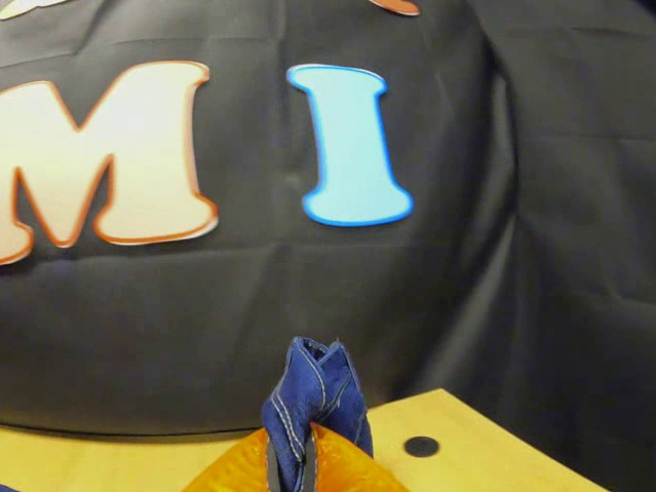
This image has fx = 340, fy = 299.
the spot at pixel (176, 76) vs the spot at pixel (60, 139) nearer camera	the spot at pixel (60, 139)
depth reading for the spot at pixel (380, 93)	473 millimeters
the spot at pixel (258, 105) depth	399 millimeters
the spot at pixel (197, 411) depth	385 millimeters
range the spot at pixel (199, 256) to the spot at pixel (197, 411)	254 millimeters
range to the spot at pixel (195, 345)	382 millimeters
Euclidean distance the spot at pixel (258, 105) to the spot at pixel (60, 139)	268 millimeters
depth of the spot at pixel (199, 256)	379 millimeters
